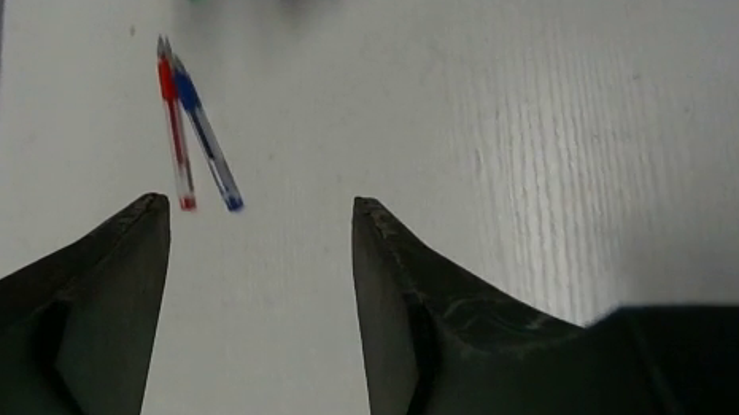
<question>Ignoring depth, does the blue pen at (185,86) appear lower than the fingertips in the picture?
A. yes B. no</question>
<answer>B</answer>
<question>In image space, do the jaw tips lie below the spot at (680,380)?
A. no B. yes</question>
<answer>A</answer>
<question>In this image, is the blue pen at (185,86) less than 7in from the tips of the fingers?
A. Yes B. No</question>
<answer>B</answer>
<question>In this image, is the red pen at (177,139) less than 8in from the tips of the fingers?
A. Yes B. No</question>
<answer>B</answer>
